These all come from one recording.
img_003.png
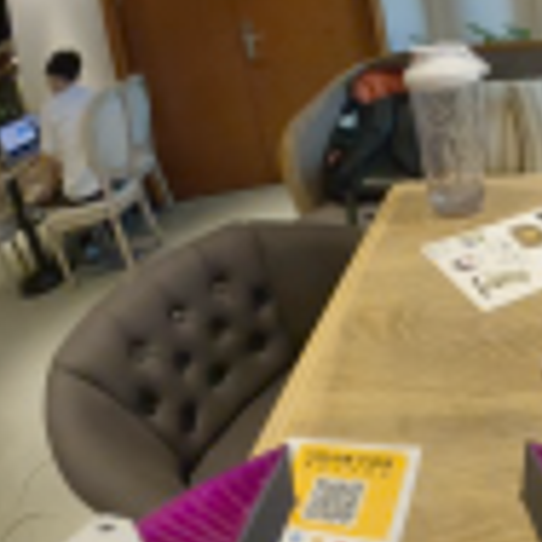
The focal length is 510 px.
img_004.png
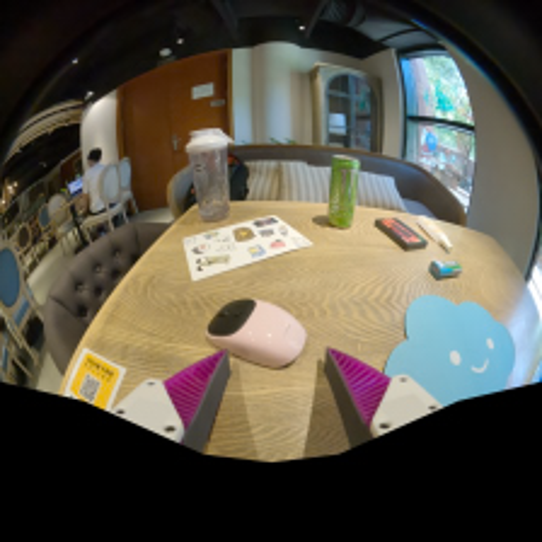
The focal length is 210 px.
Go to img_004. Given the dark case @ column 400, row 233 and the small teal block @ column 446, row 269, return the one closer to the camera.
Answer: The small teal block.
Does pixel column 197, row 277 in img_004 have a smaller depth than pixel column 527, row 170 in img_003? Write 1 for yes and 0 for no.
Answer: 1
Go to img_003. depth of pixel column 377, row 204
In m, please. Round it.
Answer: 1.3 m.
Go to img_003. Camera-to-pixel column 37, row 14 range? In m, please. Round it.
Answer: 3.3 m.
